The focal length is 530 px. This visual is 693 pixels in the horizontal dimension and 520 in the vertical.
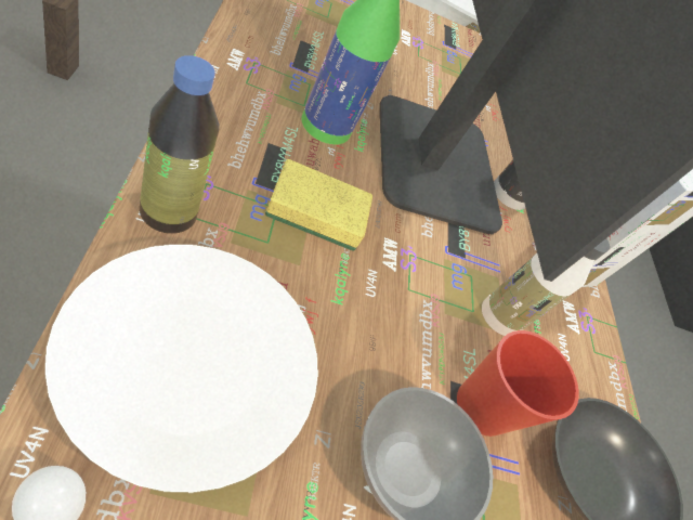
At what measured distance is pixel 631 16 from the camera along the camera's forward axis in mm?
440

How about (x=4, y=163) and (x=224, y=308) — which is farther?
(x=4, y=163)

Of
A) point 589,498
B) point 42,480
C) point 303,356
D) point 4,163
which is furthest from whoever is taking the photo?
point 4,163

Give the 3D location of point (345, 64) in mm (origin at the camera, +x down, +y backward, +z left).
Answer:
(-219, -596, 1)

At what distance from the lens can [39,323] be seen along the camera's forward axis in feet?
4.25

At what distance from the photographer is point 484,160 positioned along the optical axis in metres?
0.77

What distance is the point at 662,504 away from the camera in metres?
0.53

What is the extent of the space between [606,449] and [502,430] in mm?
145

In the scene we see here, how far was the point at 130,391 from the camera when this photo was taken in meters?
0.41

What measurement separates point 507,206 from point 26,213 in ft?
4.33

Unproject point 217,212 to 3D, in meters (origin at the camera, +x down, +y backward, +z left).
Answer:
(-0.049, -0.551, 0.135)

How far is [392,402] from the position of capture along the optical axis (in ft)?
1.54

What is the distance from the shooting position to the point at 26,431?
37.3cm

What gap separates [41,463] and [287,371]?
0.643 ft

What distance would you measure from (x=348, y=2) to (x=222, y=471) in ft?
2.63

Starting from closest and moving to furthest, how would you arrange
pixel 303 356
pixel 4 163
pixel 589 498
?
1. pixel 303 356
2. pixel 589 498
3. pixel 4 163

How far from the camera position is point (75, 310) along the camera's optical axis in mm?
415

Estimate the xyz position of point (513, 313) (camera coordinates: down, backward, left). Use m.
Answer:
(0.057, -0.577, -0.178)

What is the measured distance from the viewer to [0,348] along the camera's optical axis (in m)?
1.23

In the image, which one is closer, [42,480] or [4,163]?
[42,480]

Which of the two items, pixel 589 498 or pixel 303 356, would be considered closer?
pixel 303 356

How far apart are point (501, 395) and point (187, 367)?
267 millimetres

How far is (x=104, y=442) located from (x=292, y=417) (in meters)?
0.14
